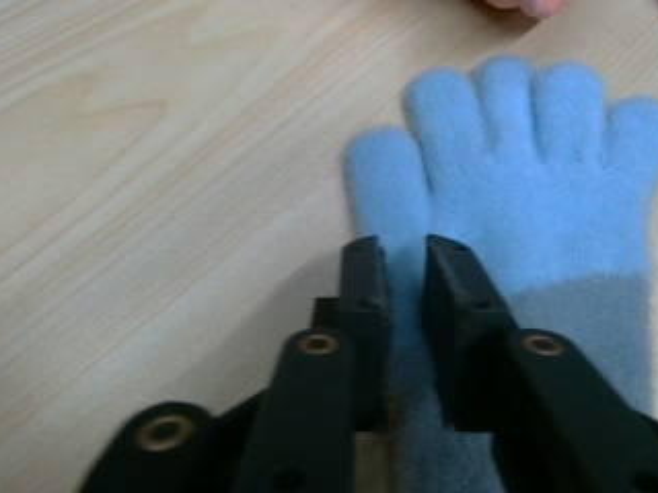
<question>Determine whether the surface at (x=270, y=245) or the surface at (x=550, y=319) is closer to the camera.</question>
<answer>the surface at (x=550, y=319)</answer>
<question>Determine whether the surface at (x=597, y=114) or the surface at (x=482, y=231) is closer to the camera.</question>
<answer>the surface at (x=482, y=231)</answer>
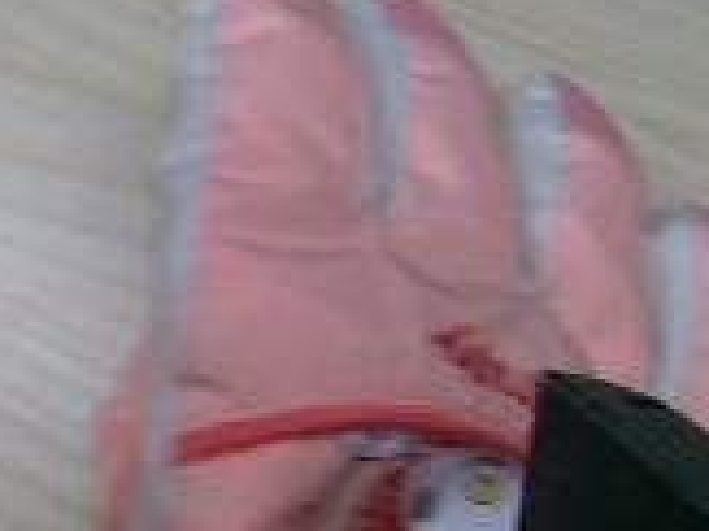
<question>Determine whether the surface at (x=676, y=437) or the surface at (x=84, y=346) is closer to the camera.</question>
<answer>the surface at (x=676, y=437)</answer>
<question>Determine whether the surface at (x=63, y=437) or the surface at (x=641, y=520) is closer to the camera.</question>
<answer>the surface at (x=641, y=520)</answer>
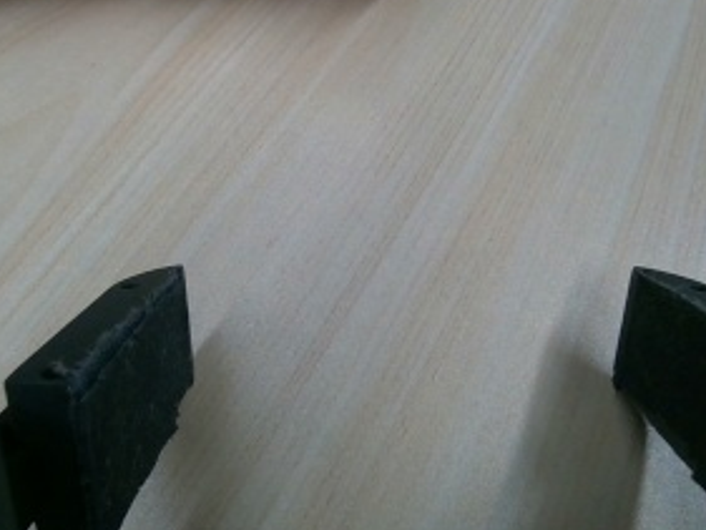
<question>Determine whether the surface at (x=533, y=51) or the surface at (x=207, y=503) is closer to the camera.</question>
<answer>the surface at (x=207, y=503)</answer>
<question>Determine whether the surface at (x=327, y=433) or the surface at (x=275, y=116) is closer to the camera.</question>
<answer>the surface at (x=327, y=433)</answer>
